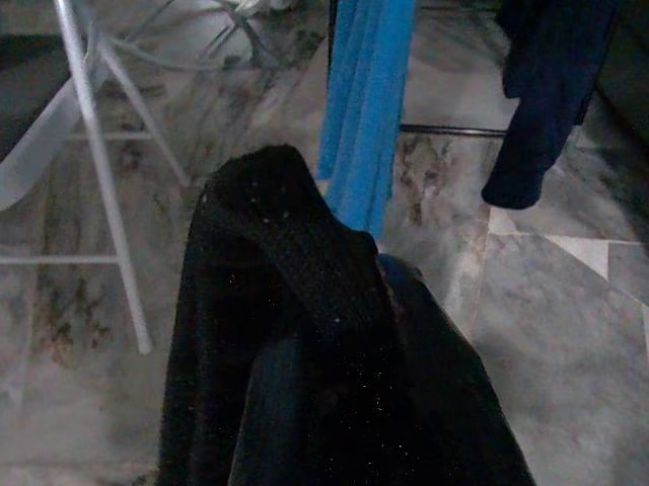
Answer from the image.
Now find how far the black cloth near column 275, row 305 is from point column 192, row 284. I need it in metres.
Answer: The straight-line distance between point column 192, row 284 and the black cloth near column 275, row 305 is 0.016 meters.
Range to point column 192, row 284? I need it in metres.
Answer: By my estimate, point column 192, row 284 is 0.075 meters from the camera.
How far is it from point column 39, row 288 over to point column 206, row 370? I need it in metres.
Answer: The distance separating point column 39, row 288 and point column 206, row 370 is roughly 0.907 meters.
